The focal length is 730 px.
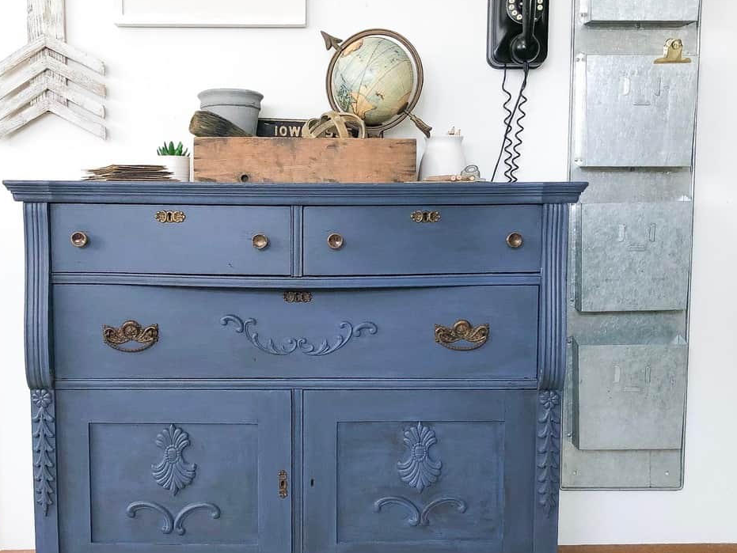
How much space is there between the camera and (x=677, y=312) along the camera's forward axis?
228 centimetres

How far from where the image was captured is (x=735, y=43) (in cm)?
224

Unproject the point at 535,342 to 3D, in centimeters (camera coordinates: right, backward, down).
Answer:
(38, -168, 15)

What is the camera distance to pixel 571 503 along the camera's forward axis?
227cm

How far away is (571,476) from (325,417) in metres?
0.98

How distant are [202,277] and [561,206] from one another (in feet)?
2.68

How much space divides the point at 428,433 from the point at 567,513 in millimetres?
847

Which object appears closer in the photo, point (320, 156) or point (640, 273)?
point (320, 156)

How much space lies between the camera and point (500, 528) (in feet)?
5.59

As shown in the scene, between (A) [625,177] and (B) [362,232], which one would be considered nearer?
(B) [362,232]

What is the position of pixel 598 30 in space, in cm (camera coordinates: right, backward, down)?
(66, -220, -71)

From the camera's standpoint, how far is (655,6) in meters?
2.17

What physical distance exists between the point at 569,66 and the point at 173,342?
1.40 metres

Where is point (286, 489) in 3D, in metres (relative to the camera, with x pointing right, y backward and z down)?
(-0.19, -1.66, 0.49)

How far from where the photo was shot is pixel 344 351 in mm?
1658

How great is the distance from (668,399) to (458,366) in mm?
924

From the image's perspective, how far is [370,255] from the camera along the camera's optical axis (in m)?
1.64

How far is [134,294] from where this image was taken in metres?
1.62

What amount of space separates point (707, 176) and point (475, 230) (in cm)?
99

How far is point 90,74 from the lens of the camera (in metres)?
2.08

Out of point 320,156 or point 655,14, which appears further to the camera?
point 655,14
